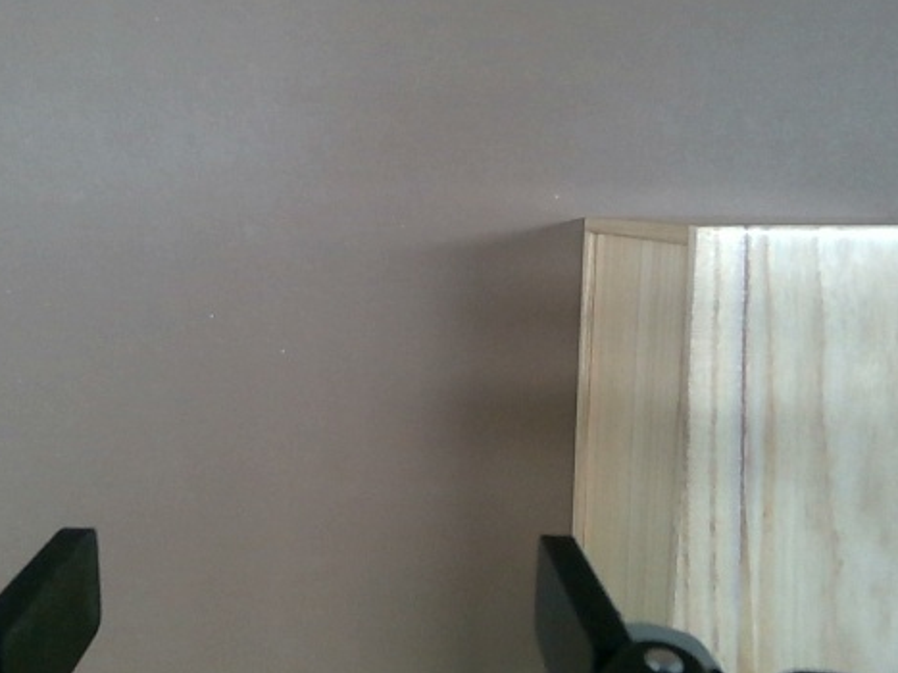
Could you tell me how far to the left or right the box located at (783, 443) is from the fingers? It's 0.246 m to the right.
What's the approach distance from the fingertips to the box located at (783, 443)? 0.251 m ahead.
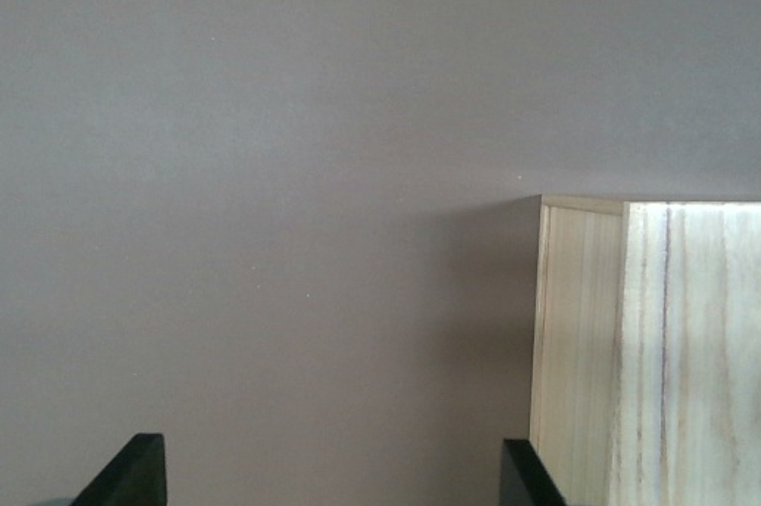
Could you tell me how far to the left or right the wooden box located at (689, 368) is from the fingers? It's 0.244 m to the right.
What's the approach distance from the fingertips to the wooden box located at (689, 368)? 0.248 m ahead.
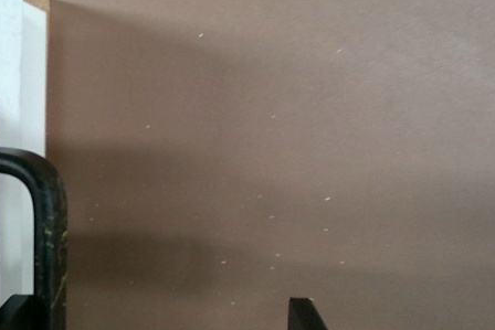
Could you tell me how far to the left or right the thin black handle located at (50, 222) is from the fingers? It's 0.034 m to the left.
